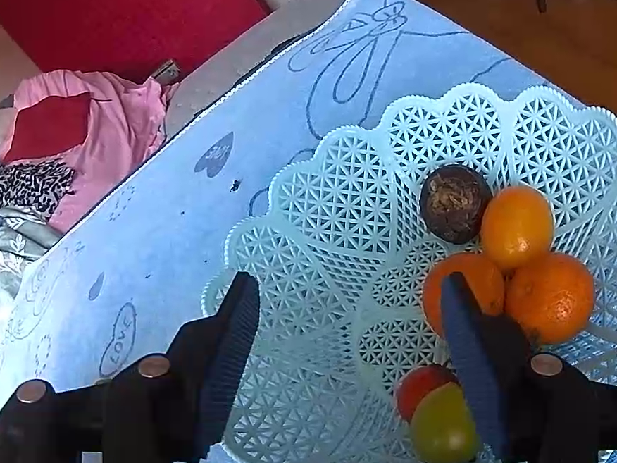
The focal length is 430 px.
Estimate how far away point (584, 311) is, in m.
0.14
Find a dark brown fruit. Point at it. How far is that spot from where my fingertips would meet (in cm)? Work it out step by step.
Where the fingertips would meet: at (349, 294), depth ≈ 12.9 cm
Dark brown fruit: at (453, 202), depth ≈ 21.2 cm
Forward = object depth − fingertip depth = 21.2 − 12.9 = 8.3 cm
Right of the fingertips ≈ 5.3 cm
Down from the fingertips ≈ -2.2 cm
Distance = √(forward² + right² + down²) = √(8.3² + 5.3² + (-2.2)²) = 10.1 cm
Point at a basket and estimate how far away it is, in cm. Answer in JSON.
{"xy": [322, 220], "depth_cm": 25.0}
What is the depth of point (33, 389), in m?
0.06
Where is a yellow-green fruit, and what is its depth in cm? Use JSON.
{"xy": [442, 428], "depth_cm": 12.7}
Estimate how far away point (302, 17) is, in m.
1.84
